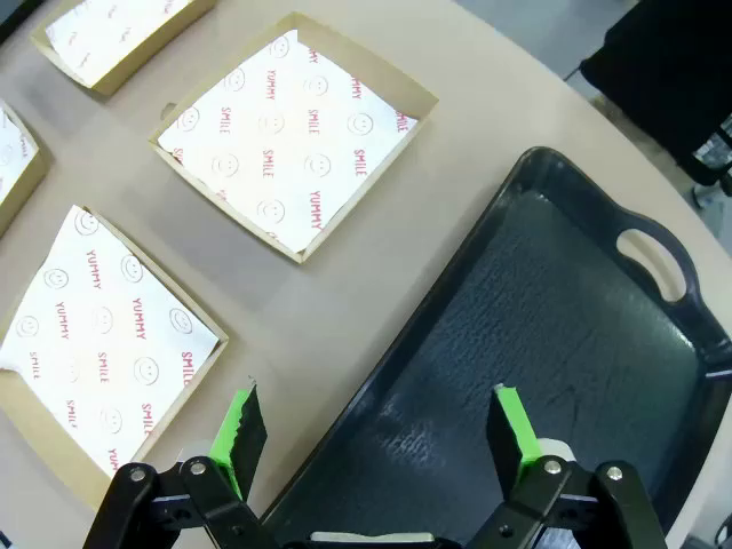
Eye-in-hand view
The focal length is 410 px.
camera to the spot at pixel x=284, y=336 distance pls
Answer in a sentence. Relative to the camera, the spot at pixel x=284, y=336 sits at a depth of 25 centimeters.
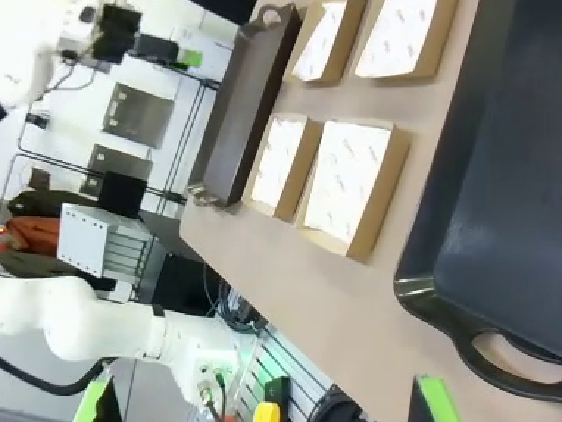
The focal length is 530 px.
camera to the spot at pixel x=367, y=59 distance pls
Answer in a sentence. Relative to the camera, the spot at pixel x=367, y=59 sits at a depth of 63 centimeters.
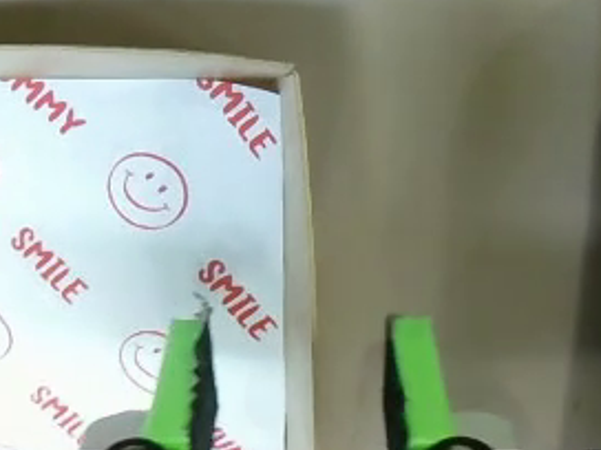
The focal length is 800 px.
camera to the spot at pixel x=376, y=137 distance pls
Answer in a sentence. Relative to the camera, the spot at pixel x=376, y=137 sits at a depth of 16 centimeters.
